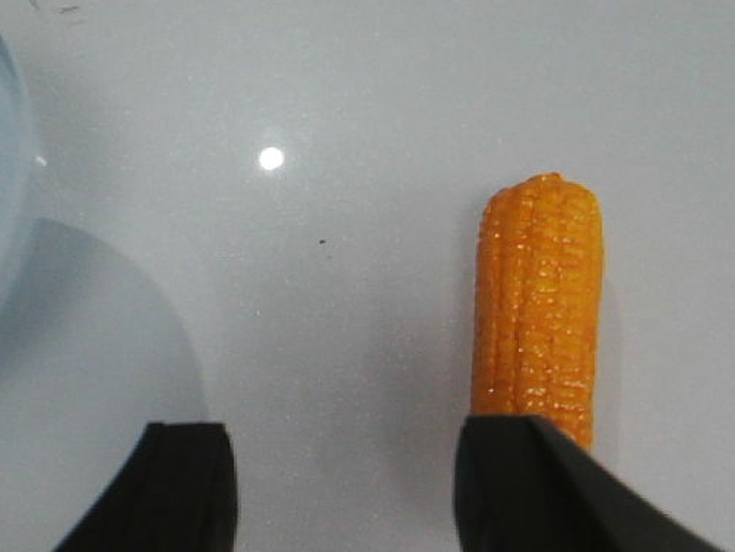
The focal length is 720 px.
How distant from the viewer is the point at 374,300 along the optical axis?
11.52 inches

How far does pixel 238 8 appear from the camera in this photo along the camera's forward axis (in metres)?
0.349

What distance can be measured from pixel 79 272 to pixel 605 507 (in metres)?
0.269

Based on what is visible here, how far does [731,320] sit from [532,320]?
0.088m

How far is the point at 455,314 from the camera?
0.288 m

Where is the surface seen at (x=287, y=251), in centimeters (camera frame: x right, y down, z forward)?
(-3.4, -1.0, 30.3)

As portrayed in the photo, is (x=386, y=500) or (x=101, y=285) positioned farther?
(x=101, y=285)

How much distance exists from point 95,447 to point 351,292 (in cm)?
11.8

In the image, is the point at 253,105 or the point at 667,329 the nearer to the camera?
the point at 667,329

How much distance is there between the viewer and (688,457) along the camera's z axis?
0.263 metres

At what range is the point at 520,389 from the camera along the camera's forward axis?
0.781ft

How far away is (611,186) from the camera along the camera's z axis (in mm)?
302

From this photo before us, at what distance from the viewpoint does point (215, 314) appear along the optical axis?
295mm

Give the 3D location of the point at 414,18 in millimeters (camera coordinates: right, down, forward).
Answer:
(22, -120, 339)

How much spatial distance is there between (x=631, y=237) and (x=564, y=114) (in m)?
0.061

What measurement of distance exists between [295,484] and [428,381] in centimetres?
6.4

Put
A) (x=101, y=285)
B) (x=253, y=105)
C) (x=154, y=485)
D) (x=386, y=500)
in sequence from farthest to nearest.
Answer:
(x=253, y=105) > (x=101, y=285) > (x=386, y=500) > (x=154, y=485)

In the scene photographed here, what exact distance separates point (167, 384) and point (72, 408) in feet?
0.129

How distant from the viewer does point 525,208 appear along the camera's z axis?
257 millimetres

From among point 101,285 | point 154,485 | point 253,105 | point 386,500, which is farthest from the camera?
point 253,105

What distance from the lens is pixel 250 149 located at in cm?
32.2

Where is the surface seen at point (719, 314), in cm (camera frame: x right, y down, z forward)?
(13.2, 1.5, 28.0)

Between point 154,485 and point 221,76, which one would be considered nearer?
point 154,485
